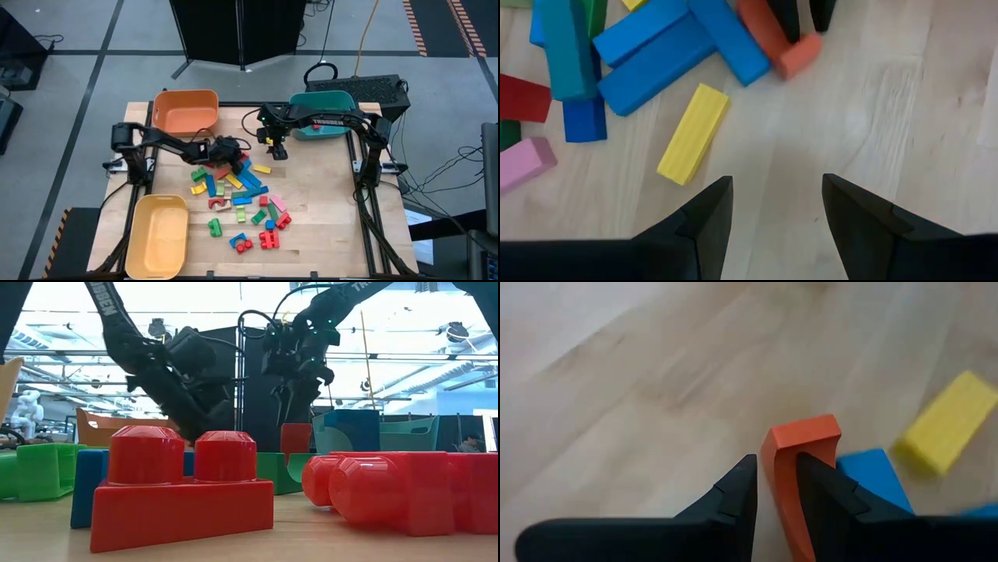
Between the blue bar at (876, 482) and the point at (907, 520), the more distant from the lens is the blue bar at (876, 482).
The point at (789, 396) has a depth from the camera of 0.14m.
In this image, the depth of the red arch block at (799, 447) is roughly 0.10m.
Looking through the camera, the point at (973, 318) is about 0.18m away.
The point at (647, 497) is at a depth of 0.11m.
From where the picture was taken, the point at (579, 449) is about 0.11m away.
